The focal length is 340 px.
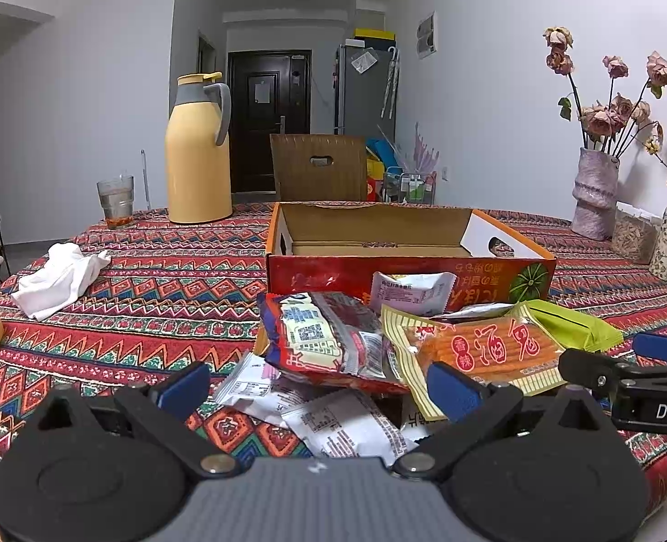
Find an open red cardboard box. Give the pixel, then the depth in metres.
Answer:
[324,274], 0.305 metres

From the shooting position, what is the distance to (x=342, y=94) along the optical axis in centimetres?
283.8

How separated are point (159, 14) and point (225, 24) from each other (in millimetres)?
2083

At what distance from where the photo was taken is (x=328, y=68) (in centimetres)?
422.3

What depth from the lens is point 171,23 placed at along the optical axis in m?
1.996

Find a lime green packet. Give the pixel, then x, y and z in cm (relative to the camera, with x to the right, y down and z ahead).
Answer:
(571, 325), at (20.7, 4.5, 24.1)

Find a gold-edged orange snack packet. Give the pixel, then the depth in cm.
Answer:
(484, 348), 21.6 cm

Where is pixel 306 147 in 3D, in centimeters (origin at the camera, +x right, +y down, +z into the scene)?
(-10.1, -47.9, 125.8)

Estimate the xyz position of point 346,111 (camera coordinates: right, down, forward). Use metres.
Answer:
(0.128, -1.472, 2.902)

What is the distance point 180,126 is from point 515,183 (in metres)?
1.300

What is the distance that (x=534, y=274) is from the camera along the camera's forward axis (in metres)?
0.334

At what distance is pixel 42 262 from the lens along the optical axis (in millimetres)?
438

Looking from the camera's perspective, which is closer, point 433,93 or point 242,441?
point 242,441

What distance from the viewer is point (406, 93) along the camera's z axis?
2595 mm

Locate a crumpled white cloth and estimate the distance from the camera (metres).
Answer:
(58, 279), 0.320 metres

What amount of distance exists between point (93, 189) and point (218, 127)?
2.699m

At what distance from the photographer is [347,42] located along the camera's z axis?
2649 mm

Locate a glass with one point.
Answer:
[116, 202]

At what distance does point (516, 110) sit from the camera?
1204 millimetres

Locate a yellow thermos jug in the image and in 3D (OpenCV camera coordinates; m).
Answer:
[197,154], at (-0.258, -0.226, 0.591)

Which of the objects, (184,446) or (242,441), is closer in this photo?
(184,446)

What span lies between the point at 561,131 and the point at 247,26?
451.3cm

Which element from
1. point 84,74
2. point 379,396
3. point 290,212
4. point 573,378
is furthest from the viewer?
point 84,74
